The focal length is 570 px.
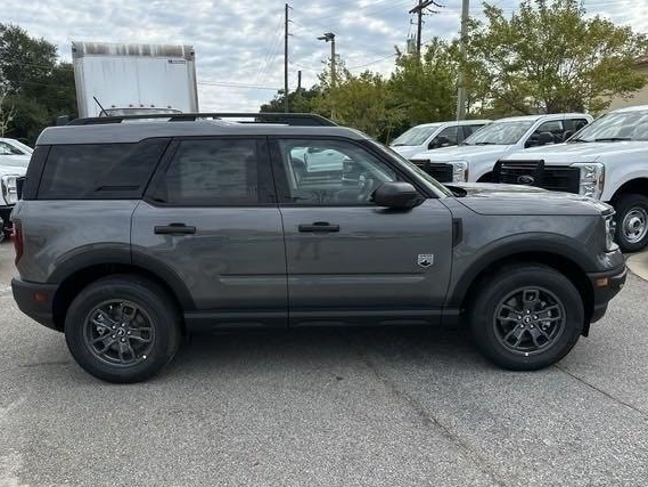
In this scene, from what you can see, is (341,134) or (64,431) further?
(341,134)

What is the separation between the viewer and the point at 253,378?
4.07m

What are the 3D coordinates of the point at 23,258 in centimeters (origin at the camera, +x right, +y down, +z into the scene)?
(-207, 10, 388)

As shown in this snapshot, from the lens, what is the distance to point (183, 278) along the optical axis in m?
3.86

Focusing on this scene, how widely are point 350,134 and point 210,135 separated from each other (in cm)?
98

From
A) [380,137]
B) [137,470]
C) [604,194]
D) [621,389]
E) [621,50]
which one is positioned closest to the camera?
[137,470]

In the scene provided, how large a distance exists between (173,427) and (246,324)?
87cm

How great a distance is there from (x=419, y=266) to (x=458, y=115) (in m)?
16.2

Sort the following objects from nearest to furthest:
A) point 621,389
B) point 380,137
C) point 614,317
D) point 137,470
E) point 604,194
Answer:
point 137,470
point 621,389
point 614,317
point 604,194
point 380,137

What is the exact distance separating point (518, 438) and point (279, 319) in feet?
5.57

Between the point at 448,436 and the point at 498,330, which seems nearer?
the point at 448,436

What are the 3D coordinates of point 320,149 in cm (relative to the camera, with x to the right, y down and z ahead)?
(-2, -66, 403)

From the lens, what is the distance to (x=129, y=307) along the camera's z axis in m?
3.94

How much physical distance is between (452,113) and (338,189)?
70.7ft

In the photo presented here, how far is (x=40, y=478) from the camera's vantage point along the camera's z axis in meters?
2.88

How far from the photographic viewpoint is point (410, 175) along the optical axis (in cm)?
402

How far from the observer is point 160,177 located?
390cm

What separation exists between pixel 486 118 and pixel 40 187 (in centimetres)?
1797

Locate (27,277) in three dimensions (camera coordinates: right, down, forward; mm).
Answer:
(-2056, 237, 3905)

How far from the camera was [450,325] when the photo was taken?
13.4 feet

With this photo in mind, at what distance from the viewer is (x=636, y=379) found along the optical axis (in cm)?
396

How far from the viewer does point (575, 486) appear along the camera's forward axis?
2.78 meters

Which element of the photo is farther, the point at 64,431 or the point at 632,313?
the point at 632,313
